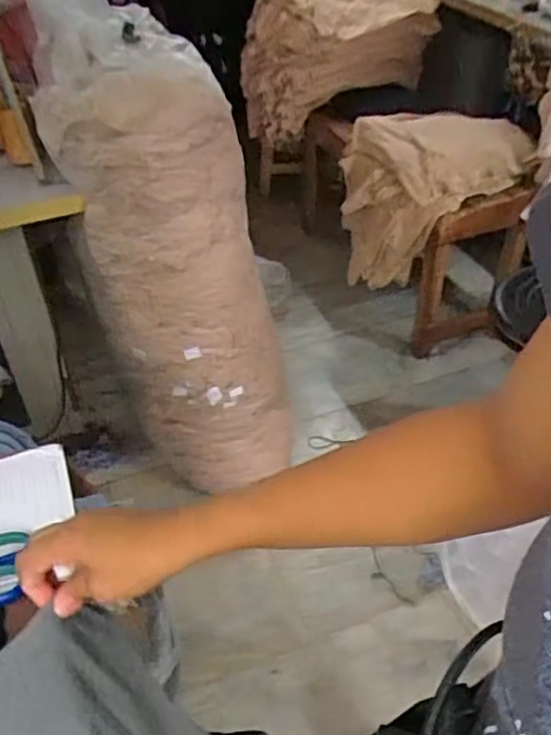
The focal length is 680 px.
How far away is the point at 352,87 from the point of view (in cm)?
221.7

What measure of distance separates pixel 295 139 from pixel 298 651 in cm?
158.7

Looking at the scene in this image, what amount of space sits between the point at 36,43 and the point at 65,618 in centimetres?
128.2

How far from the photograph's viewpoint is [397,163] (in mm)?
1791

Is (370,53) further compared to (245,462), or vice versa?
(370,53)

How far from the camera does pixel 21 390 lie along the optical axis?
5.693 feet

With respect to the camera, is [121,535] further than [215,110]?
No

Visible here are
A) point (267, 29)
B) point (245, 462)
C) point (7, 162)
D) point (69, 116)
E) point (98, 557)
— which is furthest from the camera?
point (267, 29)

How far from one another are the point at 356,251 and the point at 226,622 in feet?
3.495

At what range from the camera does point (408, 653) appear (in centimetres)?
131.8

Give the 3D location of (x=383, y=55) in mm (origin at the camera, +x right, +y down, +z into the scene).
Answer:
(326, -936, 2177)

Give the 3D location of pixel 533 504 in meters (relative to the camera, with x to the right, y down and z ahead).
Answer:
(0.150, 0.081, 0.391)

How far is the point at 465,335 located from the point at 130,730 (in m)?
1.808

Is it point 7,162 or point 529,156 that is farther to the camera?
point 529,156

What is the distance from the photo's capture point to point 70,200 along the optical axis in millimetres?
1281

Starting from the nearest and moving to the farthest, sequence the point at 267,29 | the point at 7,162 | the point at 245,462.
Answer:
the point at 7,162 < the point at 245,462 < the point at 267,29

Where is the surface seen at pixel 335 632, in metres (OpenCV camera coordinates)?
(0.127, 0.564, 1.385)

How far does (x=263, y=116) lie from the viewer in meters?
2.163

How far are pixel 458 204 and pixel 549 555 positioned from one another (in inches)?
65.03

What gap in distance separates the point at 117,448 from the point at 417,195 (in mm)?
1011

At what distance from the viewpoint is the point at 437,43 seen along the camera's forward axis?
230.9 centimetres

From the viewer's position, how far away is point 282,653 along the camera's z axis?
4.414 ft

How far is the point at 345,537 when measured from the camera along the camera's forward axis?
0.420 metres
